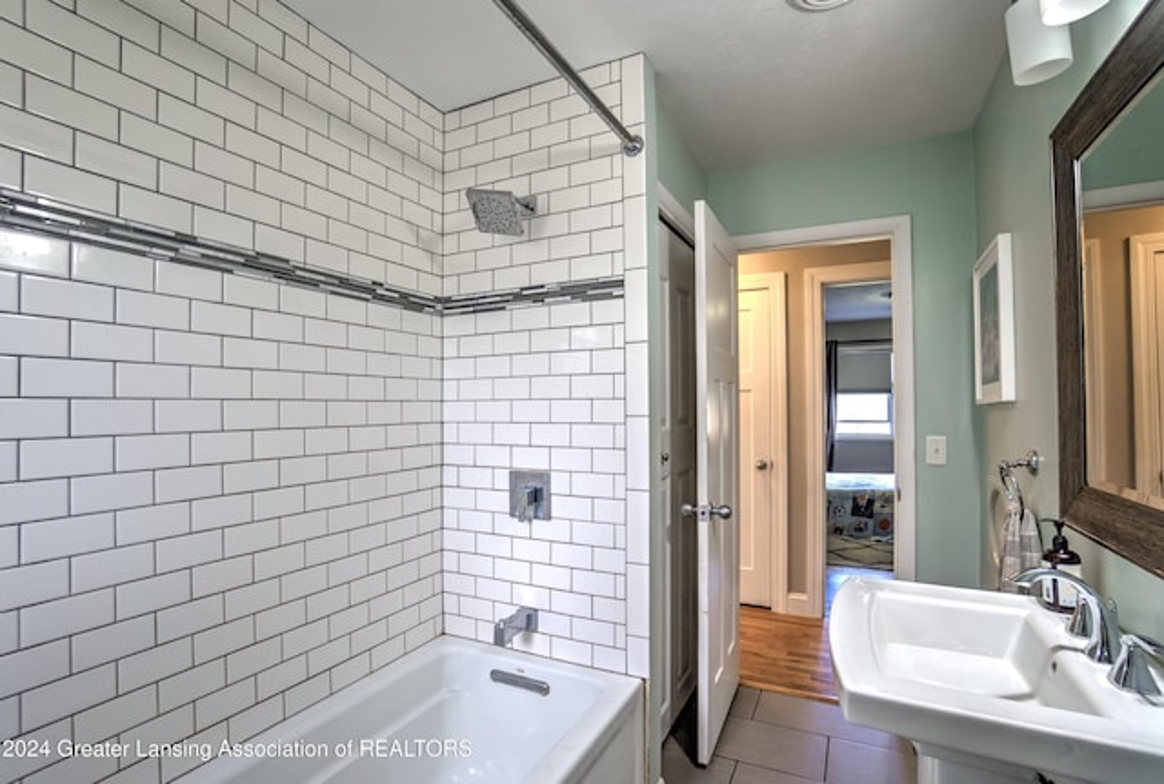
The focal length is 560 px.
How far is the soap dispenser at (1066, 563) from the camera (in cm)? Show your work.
Endpoints: (1062, 521), (1055, 609)
Real size ≈ 19.4 cm
Size in pixels = √((1062 - 1055)² + (609 - 521)²) = 88 px
Depth = focal length × real size / size in pixels = 560 × 19.4 / 88 = 123.5 cm
